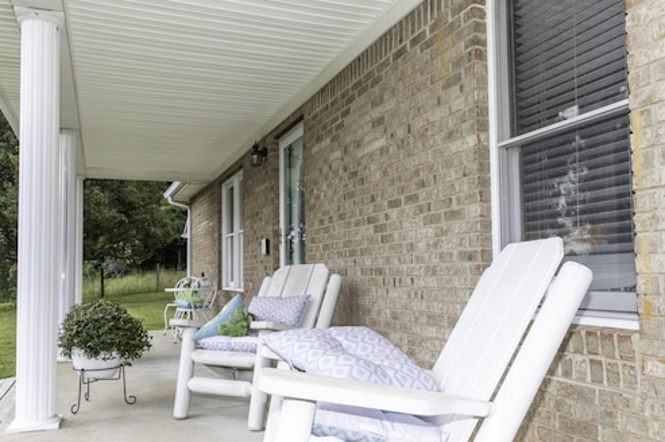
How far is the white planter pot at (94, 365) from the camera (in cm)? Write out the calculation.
Edge pixels: (71, 359), (123, 365)
Real span ≈ 33.5 cm
Apparent span = √((123 - 71)² + (365 - 359)²) = 52 px
Focal length ≈ 600 px
Depth = focal length × real span / apparent span = 600 × 33.5 / 52 = 386.5 cm
